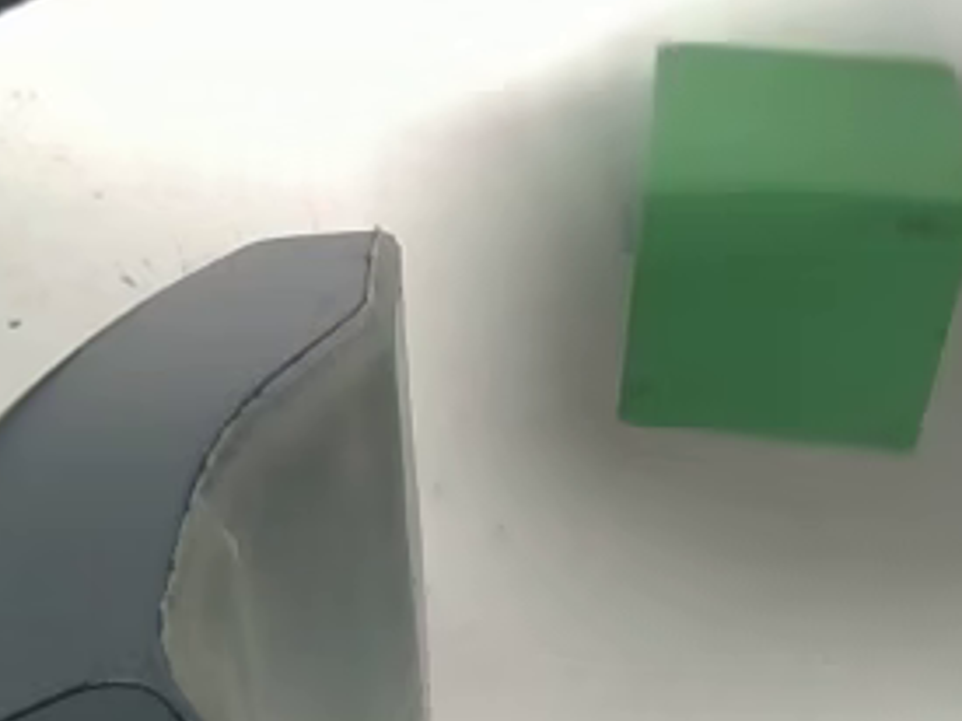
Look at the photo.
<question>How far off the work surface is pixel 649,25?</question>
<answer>Approx. 0.0 inches.</answer>
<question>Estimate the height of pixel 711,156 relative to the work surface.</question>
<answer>Approx. 1.3 inches.</answer>
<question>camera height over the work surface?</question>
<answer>Approx. 7.4 inches.</answer>
